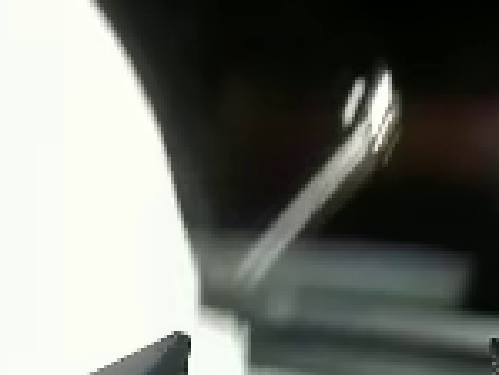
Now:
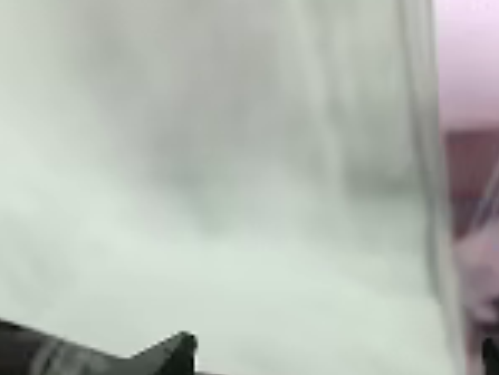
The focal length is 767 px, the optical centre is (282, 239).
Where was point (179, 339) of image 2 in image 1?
on the gripper
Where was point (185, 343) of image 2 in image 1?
on the gripper
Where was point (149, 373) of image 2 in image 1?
on the gripper
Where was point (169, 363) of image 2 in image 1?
on the gripper
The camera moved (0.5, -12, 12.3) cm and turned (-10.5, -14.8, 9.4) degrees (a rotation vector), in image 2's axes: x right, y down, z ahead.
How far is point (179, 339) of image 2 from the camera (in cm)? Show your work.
Same point in image 1: it moves with the camera, so can't triangulate
Depth by eye ~ 15.9 cm
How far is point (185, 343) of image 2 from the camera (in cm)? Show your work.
Same point in image 1: it moves with the camera, so can't triangulate
Depth by eye ~ 16.0 cm
